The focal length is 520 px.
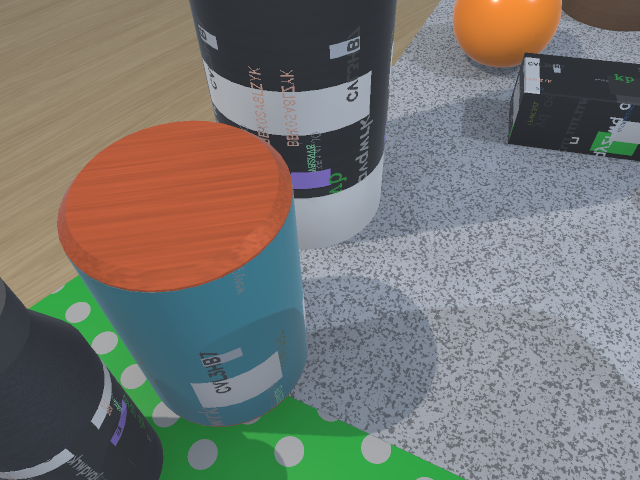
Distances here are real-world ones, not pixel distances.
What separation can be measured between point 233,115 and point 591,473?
0.210 meters

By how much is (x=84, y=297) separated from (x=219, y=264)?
159 mm

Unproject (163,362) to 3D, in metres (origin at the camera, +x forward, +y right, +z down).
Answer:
(0.178, -0.054, 0.042)

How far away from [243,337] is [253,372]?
2.6 cm

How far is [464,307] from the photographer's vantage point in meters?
0.259

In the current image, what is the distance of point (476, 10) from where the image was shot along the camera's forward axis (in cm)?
35.4

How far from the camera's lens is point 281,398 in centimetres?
22.4

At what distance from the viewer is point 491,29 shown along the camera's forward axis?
0.352 metres

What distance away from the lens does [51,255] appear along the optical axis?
4.961ft

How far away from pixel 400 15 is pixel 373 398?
2417mm

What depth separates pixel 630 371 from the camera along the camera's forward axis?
0.235 metres

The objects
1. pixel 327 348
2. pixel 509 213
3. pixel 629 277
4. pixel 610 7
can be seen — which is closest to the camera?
pixel 327 348

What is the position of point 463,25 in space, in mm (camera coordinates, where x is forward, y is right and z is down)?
(367, 101, -152)

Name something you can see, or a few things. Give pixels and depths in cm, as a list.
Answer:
- can (195, 265): 14.3 cm

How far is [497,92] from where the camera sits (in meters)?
0.375

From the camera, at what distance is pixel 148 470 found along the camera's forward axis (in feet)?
0.658

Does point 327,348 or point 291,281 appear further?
point 327,348

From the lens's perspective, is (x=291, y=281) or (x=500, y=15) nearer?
(x=291, y=281)
